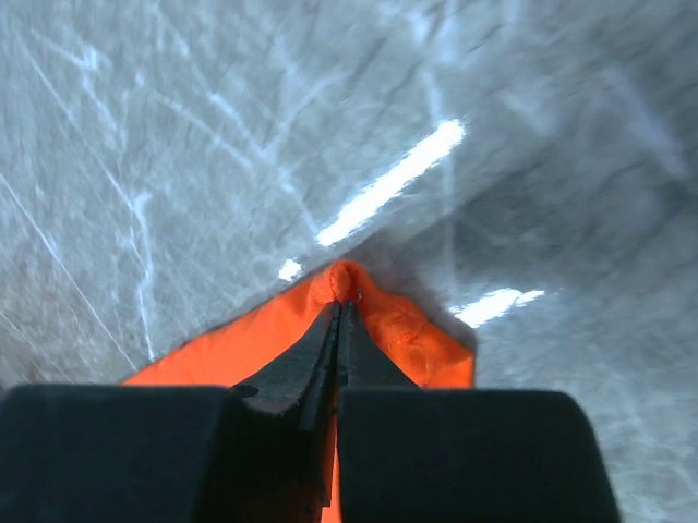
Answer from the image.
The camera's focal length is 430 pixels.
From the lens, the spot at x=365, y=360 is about 9.2 cm away.
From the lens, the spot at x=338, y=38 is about 13.1 cm away.
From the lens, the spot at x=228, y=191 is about 18.3 cm away.
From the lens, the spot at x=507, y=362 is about 15.3 cm away.
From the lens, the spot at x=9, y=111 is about 24.1 cm away.
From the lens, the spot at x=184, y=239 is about 21.4 cm away.
